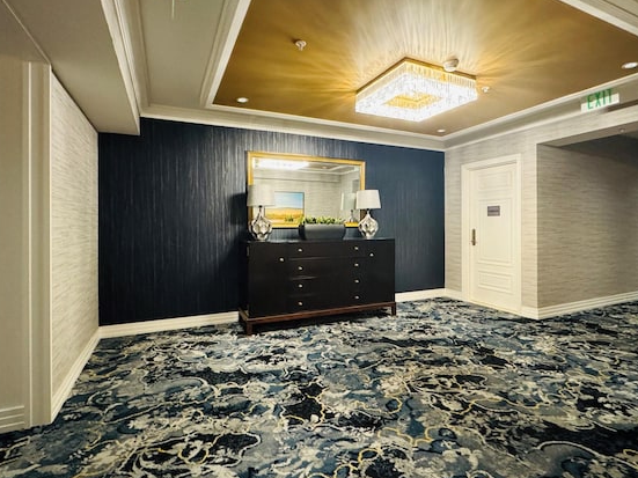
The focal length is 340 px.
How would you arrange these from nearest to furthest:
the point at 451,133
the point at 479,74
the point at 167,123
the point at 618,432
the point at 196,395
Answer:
the point at 618,432
the point at 196,395
the point at 479,74
the point at 167,123
the point at 451,133

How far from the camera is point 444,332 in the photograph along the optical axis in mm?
3940

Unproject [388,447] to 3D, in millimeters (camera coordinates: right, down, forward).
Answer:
(397, 1167, 1916)

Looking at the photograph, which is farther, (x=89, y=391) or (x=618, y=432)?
(x=89, y=391)

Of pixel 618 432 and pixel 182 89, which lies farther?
pixel 182 89

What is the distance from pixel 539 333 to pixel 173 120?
5.10 metres

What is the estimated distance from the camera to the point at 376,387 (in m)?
2.63

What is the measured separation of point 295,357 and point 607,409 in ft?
7.98

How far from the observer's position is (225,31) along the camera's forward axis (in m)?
2.42

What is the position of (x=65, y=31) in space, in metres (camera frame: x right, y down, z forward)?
(-1.45, -1.19, 1.99)

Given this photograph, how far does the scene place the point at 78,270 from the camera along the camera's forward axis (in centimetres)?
314

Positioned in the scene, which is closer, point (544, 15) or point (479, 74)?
point (544, 15)

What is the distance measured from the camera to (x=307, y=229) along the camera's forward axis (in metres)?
4.54

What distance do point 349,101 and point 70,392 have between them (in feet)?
12.2

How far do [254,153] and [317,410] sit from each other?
3.35 meters

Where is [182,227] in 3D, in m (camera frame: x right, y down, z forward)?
(-1.70, -0.15, 4.36)

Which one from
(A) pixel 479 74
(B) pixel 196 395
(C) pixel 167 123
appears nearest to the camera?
(B) pixel 196 395

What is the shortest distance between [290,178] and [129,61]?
2401mm

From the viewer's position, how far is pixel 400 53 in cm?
274

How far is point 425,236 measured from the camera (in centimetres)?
579

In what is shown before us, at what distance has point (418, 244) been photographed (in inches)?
226

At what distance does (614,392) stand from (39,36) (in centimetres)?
448

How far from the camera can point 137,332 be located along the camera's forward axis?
4168 mm
